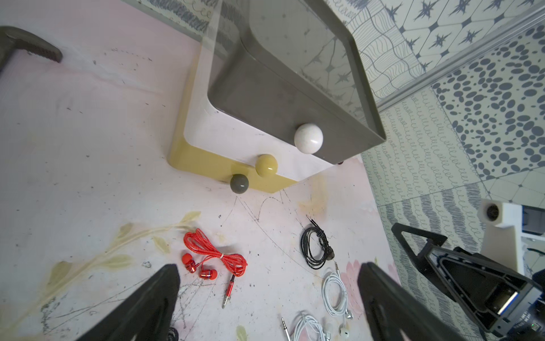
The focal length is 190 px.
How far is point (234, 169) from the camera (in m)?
0.28
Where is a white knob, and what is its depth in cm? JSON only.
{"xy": [309, 136], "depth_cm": 19.0}
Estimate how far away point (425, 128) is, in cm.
64.2
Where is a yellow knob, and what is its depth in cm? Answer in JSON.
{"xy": [265, 165], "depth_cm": 24.0}
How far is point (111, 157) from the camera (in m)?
0.24
